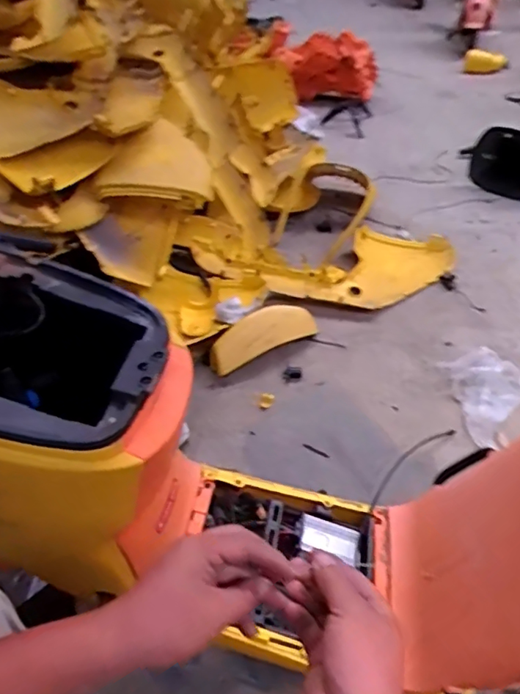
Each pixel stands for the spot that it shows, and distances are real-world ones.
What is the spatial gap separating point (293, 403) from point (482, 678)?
2.363 ft

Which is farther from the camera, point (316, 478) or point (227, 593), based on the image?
point (316, 478)

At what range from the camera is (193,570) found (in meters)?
0.390

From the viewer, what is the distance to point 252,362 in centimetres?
135.0

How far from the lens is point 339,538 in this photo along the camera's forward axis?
874 mm

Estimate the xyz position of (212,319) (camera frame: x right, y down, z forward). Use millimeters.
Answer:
(-126, -73, 1400)

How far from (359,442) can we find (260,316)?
0.403 m

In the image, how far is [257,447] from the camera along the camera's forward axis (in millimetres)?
1185

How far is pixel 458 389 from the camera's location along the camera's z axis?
51.41 inches

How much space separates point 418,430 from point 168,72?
5.189ft

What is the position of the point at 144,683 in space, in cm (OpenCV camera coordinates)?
(-17.7, 51.5, 82.3)

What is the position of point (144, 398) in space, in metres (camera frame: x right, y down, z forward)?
(-0.127, 0.057, 0.585)

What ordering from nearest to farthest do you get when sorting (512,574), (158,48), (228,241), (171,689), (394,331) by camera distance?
1. (512,574)
2. (171,689)
3. (394,331)
4. (228,241)
5. (158,48)

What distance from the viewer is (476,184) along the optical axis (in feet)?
7.659

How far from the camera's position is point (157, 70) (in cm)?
203.6

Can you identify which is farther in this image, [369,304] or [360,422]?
[369,304]

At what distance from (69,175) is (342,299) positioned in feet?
2.777

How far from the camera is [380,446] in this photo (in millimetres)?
1194

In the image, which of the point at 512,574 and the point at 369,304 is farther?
the point at 369,304

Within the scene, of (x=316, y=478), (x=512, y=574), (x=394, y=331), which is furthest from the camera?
(x=394, y=331)

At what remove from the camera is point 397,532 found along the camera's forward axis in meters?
0.871

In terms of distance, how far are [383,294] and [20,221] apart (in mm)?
1033

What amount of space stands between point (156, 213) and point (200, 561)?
1401 millimetres
